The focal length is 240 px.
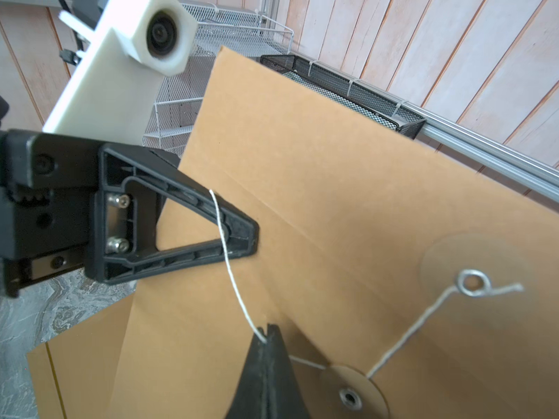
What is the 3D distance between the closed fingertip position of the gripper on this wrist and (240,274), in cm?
3.0

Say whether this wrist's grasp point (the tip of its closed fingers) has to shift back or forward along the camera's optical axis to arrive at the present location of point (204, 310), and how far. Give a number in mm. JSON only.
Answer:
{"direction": "forward", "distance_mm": 29}

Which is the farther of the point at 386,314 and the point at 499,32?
the point at 499,32

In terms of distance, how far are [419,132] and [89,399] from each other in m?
0.716

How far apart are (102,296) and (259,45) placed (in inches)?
23.97

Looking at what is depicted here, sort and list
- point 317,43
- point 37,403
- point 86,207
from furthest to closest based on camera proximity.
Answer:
1. point 317,43
2. point 37,403
3. point 86,207

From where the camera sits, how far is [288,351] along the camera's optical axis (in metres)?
0.111

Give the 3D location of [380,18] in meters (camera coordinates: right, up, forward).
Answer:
(0.198, 0.352, 0.468)

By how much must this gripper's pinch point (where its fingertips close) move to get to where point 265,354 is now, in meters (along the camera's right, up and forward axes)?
(-0.001, 0.005, -0.019)

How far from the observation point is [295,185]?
9.5 cm

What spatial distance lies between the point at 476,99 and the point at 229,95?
49.6cm

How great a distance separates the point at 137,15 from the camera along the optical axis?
0.096 meters

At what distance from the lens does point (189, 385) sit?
5.57 inches

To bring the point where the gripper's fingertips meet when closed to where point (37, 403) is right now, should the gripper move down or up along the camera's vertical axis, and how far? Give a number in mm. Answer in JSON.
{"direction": "down", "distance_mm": 223}

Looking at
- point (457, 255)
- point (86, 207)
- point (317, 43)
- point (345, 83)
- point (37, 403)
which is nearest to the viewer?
point (457, 255)

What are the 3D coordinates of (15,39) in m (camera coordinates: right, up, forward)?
(-0.422, 0.254, 0.349)

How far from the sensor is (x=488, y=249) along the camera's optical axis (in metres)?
0.076

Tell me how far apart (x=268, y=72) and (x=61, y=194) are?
0.099 meters

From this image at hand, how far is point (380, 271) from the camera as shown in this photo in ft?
0.291

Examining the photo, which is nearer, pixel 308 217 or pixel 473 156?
pixel 308 217

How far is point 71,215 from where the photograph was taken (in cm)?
10.0

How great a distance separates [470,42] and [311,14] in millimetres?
335

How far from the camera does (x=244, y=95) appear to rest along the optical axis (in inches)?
3.77

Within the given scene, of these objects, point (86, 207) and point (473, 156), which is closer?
point (86, 207)

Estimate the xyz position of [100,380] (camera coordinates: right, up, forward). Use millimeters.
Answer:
(-292, -261, 369)

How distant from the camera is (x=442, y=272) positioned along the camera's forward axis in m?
0.082

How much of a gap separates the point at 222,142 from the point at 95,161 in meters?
0.057
